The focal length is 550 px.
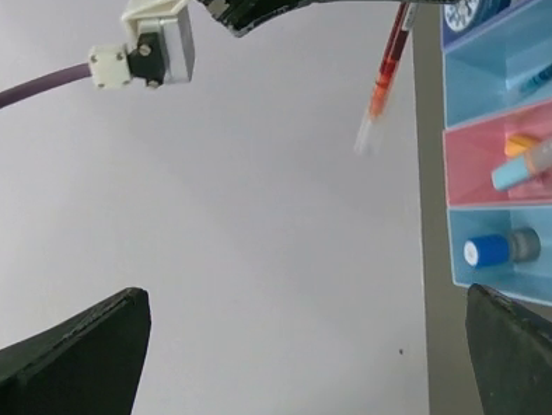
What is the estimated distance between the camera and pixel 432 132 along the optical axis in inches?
27.10

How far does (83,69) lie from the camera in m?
0.286

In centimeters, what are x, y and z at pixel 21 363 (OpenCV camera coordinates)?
(-4.3, 2.7, 9.3)

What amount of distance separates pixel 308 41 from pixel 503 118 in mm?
322

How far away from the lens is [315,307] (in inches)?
27.30

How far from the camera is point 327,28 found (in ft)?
2.323

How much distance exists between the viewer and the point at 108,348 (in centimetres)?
12.2

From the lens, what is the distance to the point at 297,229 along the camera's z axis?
0.691 meters

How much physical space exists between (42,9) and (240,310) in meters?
0.414

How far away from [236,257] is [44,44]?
32.6cm

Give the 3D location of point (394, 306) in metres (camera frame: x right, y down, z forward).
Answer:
(0.158, 0.131, 0.717)

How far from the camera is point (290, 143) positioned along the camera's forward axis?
2.273 feet

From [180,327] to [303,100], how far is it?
1.047 feet

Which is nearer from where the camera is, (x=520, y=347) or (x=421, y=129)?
(x=520, y=347)

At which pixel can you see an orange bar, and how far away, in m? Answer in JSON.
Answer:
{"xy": [519, 146], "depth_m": 0.492}

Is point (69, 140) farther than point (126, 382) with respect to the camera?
Yes

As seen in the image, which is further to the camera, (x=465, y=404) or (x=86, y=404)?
(x=465, y=404)

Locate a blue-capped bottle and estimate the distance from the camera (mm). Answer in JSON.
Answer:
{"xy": [491, 248], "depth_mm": 484}

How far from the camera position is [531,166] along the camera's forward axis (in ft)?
1.489
